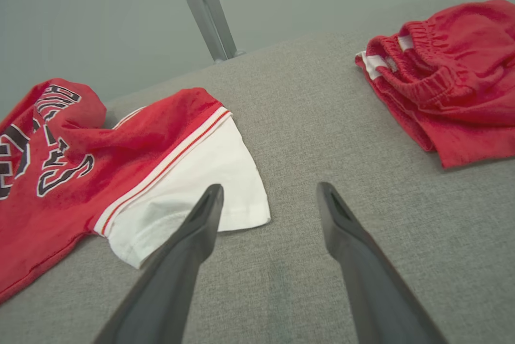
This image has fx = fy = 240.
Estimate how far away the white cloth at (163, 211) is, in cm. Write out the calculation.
Physical size ≈ 13.0 cm
Endpoints: (109, 239), (255, 166)
Apparent size = √((255 - 109)² + (239 - 166)²) = 163 px
Distance from the camera = focal length · physical size / apparent size = 240 · 13.0 / 163 = 19.1 cm
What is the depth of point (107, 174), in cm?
23.2
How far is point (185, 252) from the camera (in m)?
0.073
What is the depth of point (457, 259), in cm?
13.4
